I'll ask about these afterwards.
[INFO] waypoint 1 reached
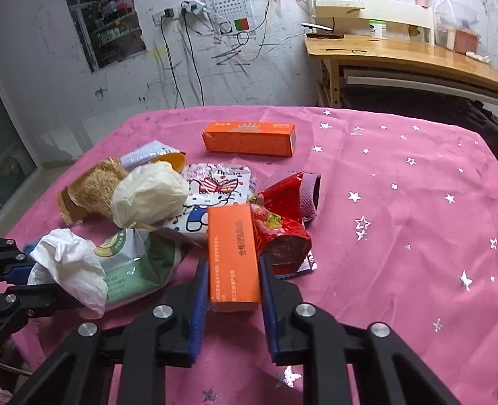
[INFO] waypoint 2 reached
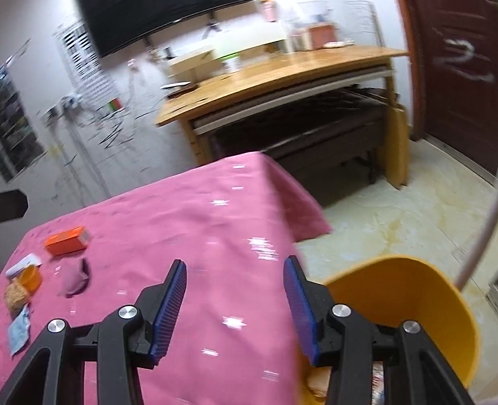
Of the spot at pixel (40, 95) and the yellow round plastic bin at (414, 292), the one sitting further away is the spot at pixel (40, 95).
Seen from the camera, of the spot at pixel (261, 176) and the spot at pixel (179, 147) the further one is the spot at pixel (179, 147).
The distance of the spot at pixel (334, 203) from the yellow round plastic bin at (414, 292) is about 107 cm.
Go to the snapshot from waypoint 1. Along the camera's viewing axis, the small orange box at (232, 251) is 12 cm out.
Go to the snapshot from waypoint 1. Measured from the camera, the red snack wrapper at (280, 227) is 13 cm away.
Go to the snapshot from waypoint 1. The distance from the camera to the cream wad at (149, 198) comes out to 15 cm.
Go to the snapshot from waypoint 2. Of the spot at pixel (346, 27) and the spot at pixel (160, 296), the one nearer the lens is the spot at pixel (160, 296).
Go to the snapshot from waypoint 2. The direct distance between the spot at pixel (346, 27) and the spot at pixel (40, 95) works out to 212 cm.
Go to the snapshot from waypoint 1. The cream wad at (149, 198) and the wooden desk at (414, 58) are 90 cm apart.
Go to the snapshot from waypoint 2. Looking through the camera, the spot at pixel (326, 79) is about 86 cm away.
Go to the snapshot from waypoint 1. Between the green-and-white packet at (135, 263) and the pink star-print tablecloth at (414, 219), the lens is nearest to the green-and-white packet.
